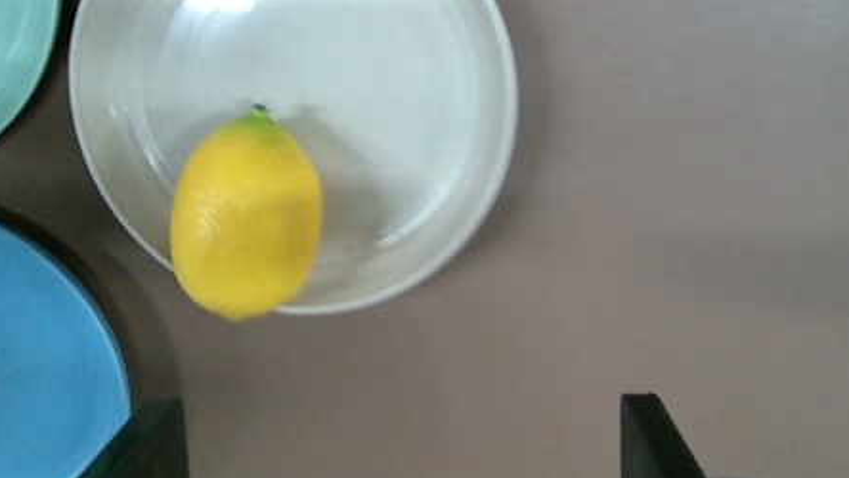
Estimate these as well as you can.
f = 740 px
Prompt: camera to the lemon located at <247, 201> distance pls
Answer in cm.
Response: Around 29 cm.

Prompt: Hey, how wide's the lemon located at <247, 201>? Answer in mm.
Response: Roughly 70 mm.

